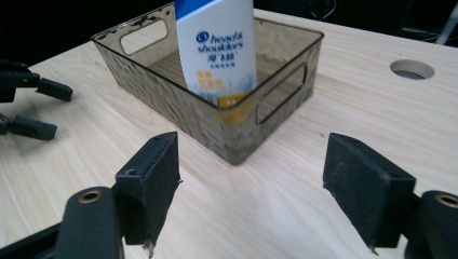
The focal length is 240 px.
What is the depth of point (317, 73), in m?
0.323
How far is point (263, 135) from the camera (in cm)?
24.3
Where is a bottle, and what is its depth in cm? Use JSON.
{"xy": [219, 49], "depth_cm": 16.5}
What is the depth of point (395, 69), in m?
0.327
